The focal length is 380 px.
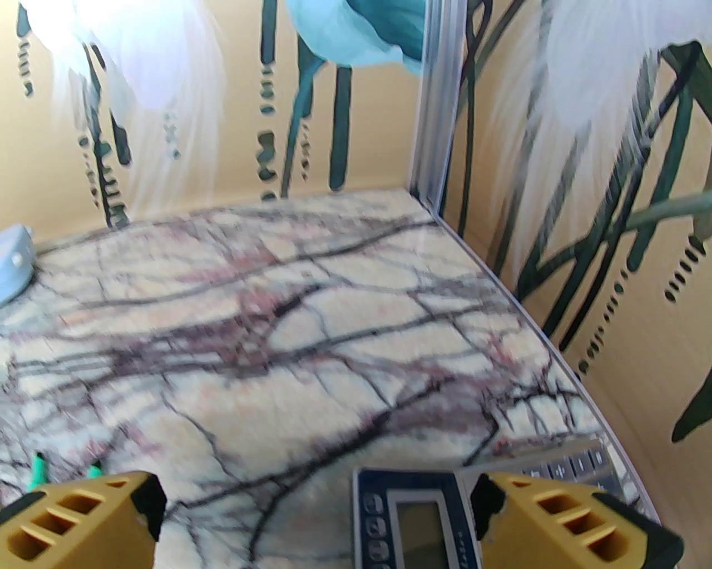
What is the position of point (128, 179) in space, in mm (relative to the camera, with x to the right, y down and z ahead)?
(-226, -128, 382)

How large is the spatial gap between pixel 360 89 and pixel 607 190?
29.6cm

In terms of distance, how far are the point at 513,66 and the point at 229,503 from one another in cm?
43.1

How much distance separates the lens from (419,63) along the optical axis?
0.386 meters

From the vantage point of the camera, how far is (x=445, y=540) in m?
0.120

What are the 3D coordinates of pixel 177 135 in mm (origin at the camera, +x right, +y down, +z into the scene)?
(-161, -171, 371)

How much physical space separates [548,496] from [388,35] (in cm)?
45.2

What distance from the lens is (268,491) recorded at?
171 mm

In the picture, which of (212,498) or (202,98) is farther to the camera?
(202,98)

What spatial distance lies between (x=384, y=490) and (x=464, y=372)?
0.125 meters

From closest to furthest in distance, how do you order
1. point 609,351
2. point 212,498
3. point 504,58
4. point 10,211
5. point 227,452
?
point 212,498 → point 227,452 → point 609,351 → point 504,58 → point 10,211

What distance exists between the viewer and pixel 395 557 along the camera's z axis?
0.111 meters

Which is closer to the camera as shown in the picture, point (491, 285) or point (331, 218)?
point (491, 285)

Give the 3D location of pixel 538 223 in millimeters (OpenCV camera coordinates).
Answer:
(211, -62, 313)

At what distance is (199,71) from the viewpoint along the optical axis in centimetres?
33.4

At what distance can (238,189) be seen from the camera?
0.434 meters

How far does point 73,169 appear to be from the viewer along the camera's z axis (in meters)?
0.348

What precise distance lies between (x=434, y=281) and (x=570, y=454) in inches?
7.32

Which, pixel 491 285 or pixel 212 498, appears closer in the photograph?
pixel 212 498

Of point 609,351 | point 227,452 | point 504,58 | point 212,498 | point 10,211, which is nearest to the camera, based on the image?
point 212,498

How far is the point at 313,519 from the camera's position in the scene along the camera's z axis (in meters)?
0.160

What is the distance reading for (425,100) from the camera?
41.1cm

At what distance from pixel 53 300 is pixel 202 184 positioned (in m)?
0.222
